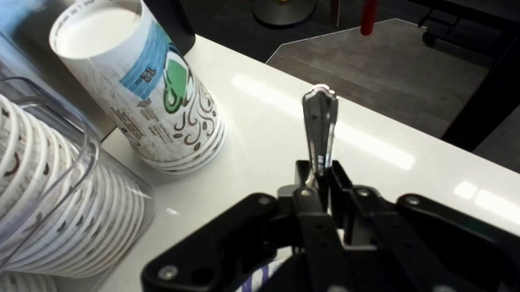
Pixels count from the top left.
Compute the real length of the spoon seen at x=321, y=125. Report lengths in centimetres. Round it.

The estimated length of the spoon seen at x=321, y=125 is 5 centimeters.

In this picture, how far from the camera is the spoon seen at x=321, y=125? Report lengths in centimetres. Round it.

The camera sees the spoon seen at x=321, y=125 at a depth of 16 centimeters.

